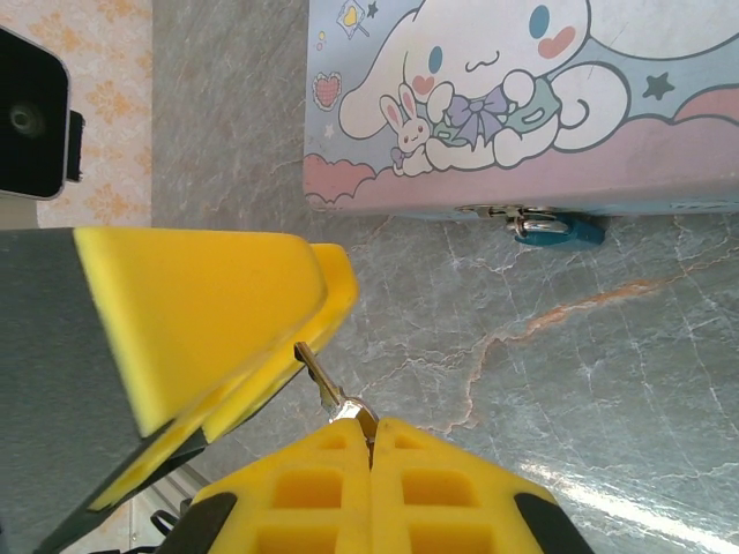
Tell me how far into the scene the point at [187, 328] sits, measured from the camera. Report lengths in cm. roughly 7.3cm
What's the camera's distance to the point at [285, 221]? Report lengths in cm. roughly 34.4cm
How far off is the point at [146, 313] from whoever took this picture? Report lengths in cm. roughly 7.0cm
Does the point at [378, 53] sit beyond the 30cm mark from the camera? no
